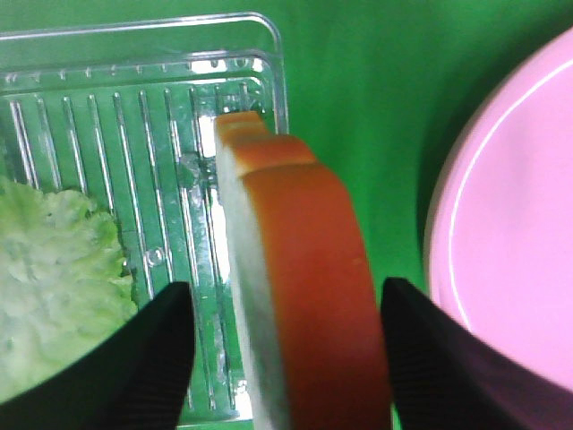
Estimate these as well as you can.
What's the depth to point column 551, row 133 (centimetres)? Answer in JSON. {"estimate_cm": 19.7}
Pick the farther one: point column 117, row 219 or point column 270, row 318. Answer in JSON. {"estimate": "point column 117, row 219"}
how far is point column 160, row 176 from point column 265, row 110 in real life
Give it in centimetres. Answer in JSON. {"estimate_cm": 5.7}
